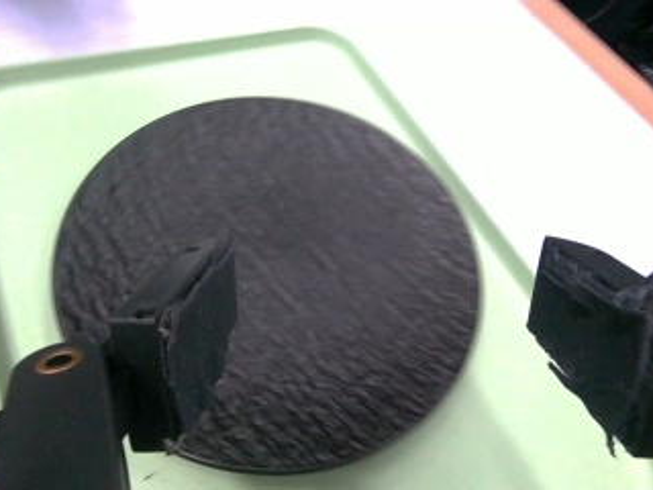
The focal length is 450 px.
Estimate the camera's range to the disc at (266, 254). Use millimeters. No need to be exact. 231 millimetres.
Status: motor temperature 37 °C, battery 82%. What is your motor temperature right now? My motor temperature is 37 °C.
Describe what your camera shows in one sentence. The two black fingers of a gripper are open over a round, black, textured plate-like object resting on a pale green tray.
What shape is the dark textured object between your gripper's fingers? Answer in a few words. Round and flat
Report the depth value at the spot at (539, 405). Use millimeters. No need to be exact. 227 millimetres.
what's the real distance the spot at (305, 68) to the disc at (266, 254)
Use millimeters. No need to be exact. 169 millimetres.
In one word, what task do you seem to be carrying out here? Grasping
